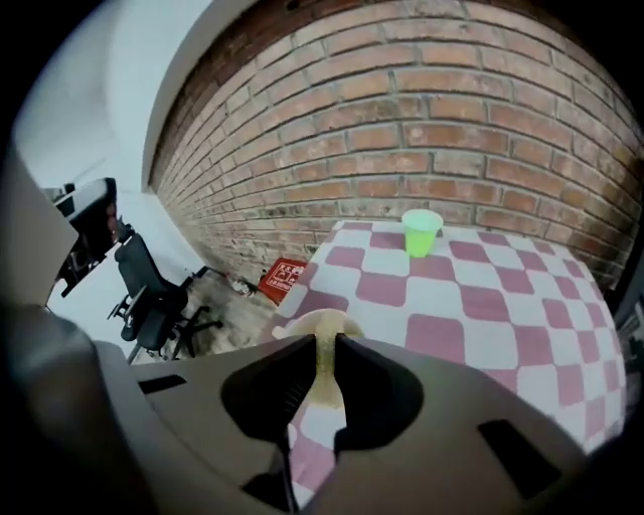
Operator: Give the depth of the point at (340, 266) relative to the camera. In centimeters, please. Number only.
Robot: 32.3
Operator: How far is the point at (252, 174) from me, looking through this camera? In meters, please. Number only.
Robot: 0.495
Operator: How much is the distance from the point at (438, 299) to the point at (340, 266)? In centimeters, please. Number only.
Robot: 19.5
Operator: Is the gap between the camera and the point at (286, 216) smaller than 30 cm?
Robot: no
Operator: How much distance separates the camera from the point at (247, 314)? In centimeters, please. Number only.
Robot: 133.3
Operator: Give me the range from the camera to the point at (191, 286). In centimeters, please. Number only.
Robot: 192.9
